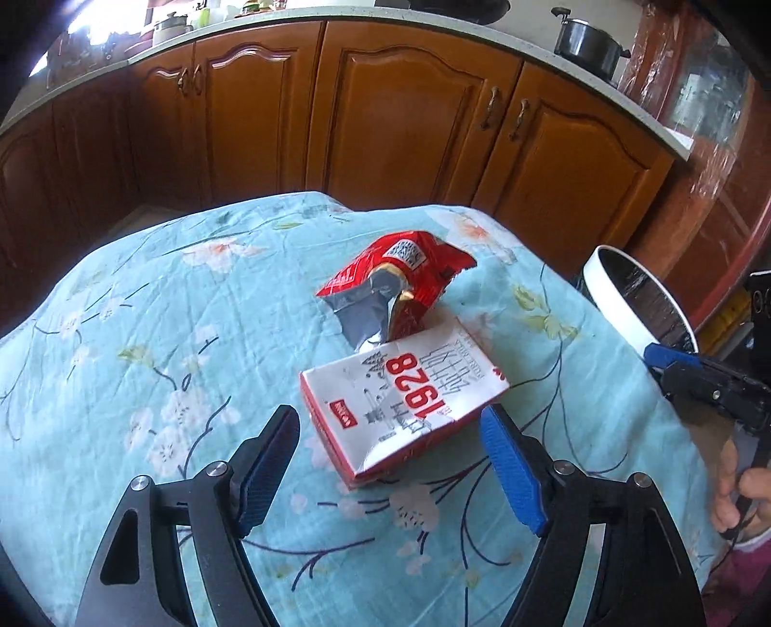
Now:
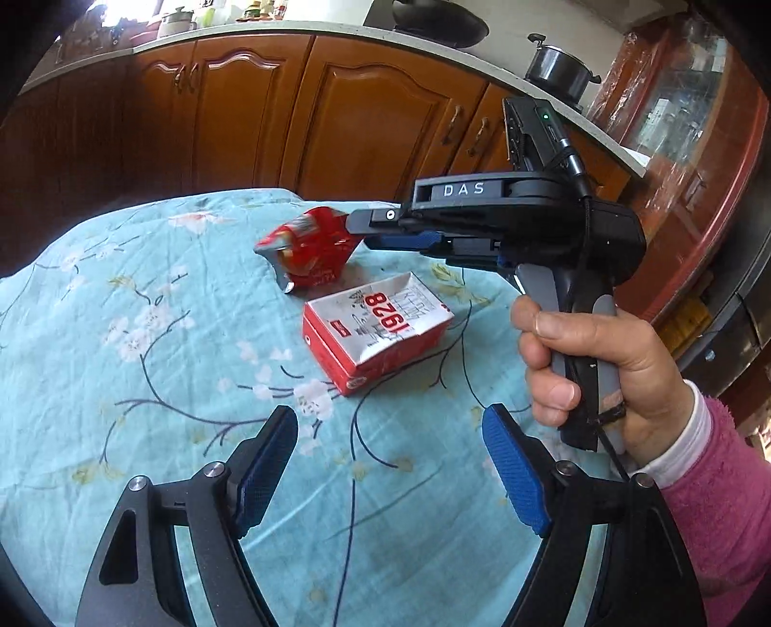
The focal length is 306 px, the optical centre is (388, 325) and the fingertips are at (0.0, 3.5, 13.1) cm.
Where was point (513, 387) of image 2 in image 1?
[611, 439]
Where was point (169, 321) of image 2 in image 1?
[206, 415]
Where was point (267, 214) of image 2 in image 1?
[309, 237]
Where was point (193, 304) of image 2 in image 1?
[234, 386]
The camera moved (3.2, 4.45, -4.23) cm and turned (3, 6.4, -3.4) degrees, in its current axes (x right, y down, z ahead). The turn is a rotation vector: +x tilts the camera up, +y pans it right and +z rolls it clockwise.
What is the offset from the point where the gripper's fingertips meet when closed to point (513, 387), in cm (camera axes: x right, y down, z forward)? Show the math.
In image 1: (611, 439)
Lens distortion: too large to triangulate
Depth by eye ≈ 19.5 cm
Right of the camera ≈ 8.6 cm
Down from the camera ≈ 4.2 cm
From the fingertips = (right, down, depth) − fingertips = (8.6, 4.2, 19.5) − (0.0, 3.5, 13.1) = (8.6, 0.7, 6.4) cm
Between the fingers? no
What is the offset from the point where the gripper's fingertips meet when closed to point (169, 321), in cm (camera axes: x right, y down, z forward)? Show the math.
In image 1: (206, 415)
Lens distortion: too large to triangulate
Depth by eye ≈ 15.0 cm
Right of the camera ≈ -13.3 cm
Down from the camera ≈ -0.2 cm
From the fingertips = (right, down, depth) − fingertips = (-13.3, -0.2, 15.0) − (0.0, 3.5, 13.1) = (-13.3, -3.7, 1.9) cm
Between the fingers? no
